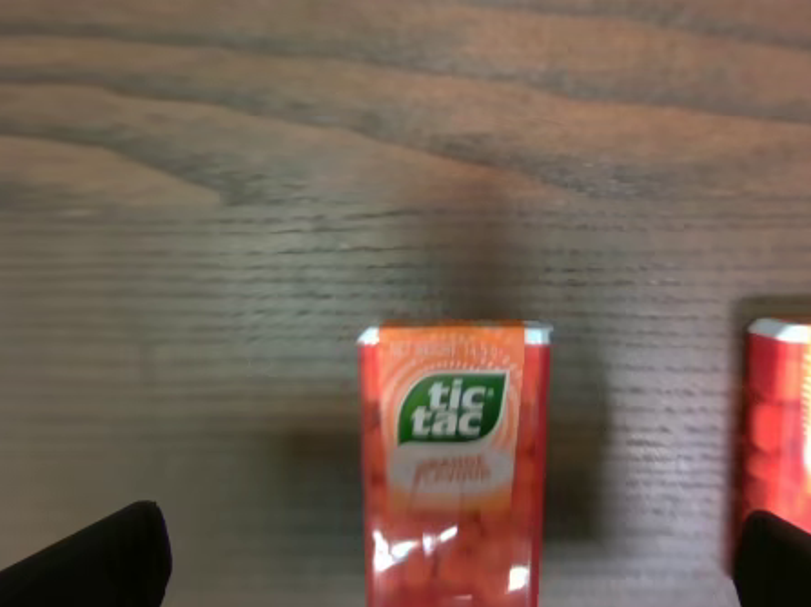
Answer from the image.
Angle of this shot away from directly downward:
5°
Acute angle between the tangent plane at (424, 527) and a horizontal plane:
6°
